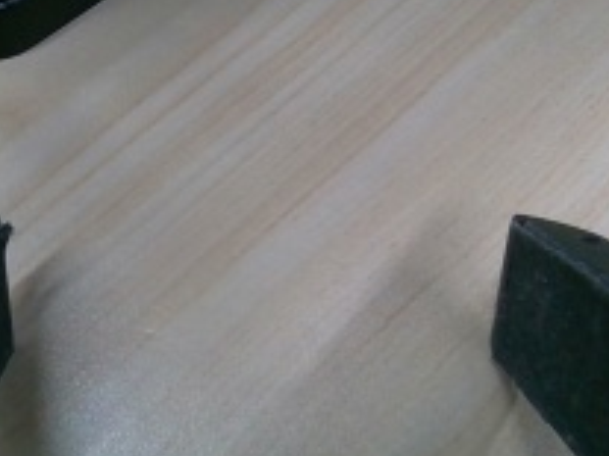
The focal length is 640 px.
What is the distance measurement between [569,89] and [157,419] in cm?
10.4

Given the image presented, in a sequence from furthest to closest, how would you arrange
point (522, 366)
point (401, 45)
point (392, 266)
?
point (401, 45) → point (392, 266) → point (522, 366)

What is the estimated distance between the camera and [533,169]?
0.13 meters

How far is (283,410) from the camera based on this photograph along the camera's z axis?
0.330ft

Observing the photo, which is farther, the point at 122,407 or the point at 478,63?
the point at 478,63

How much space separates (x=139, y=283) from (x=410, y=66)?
72 mm

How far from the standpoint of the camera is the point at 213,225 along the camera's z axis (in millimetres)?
113

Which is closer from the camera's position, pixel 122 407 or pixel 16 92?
pixel 122 407

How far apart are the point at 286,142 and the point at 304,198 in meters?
0.01

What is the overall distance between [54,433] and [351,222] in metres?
0.06

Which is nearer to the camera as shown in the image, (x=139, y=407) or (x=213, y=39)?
(x=139, y=407)

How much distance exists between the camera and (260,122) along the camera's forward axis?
0.12 m

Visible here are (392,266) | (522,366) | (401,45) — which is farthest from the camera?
(401,45)

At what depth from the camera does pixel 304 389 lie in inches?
4.04

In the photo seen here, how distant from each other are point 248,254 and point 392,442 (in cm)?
3.7

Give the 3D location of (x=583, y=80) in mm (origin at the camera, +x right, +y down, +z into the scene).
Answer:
(56, -30, 142)

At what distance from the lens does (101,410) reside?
0.313 feet

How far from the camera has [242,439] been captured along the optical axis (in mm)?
97

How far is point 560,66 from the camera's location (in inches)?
5.61

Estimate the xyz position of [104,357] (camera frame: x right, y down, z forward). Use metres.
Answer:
(-0.032, 0.021, 0.099)

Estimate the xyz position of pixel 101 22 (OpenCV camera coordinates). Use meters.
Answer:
(-0.043, -0.044, 0.130)

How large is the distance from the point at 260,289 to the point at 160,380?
0.074 ft

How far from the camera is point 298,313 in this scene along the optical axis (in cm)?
10.8
